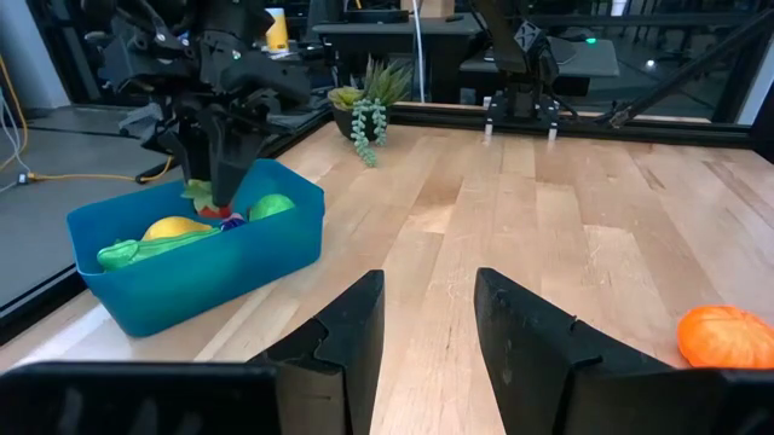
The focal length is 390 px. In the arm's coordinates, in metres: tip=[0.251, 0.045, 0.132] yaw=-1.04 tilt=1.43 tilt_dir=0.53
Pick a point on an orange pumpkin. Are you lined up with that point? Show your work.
Orange pumpkin: pixel (723, 334)
Where the gripper would land if lowered straight down: below the picture
Offset right in the picture ~ 0.196 m
Offset up in the picture ~ 0.091 m
Picture right, in the arm's axes = (cos(yaw), sin(yaw)) = (cos(-1.04), sin(-1.04)) = (0.506, -0.862)
Picture up, in the arm's axes = (-sin(yaw), cos(yaw)) = (0.862, 0.506)
Move = offset right * picture right + offset up * picture up = 0.196 * (0.506, -0.862) + 0.091 * (0.862, 0.506) = (0.178, -0.123) m
New position = tip + move = (0.251, 0.045) + (0.178, -0.123) = (0.429, -0.078) m
Length of the move = sqrt(0.178**2 + (-0.123)**2) = 0.216 m
Lined up (within 0.02 m)? 0.216 >= 0.02, so no
